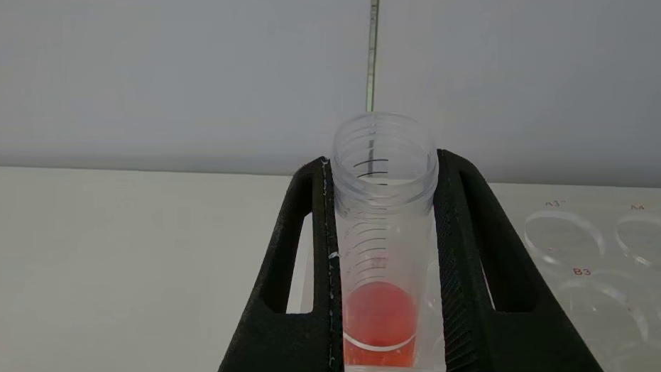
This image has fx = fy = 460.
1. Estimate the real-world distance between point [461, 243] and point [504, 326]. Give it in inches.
1 inch.
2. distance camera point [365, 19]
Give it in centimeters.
26 centimeters.
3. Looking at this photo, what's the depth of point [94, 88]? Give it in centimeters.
29 centimeters.
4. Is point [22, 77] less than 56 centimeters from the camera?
Yes.
